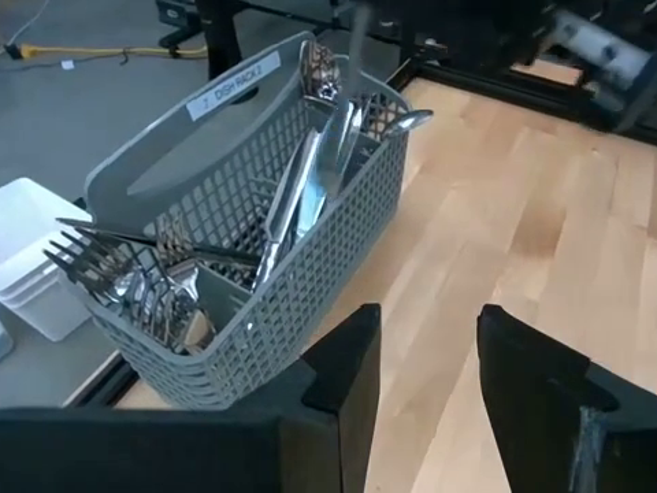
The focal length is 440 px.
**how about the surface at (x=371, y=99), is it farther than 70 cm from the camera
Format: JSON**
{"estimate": false}

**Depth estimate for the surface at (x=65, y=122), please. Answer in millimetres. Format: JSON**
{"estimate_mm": 2133}

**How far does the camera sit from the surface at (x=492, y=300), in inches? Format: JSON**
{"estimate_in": 16.9}

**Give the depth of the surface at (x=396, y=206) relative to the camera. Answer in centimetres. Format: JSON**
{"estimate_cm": 50.5}

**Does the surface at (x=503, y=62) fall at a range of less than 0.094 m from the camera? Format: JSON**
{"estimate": false}

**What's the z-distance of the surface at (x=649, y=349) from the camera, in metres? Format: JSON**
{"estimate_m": 0.384}

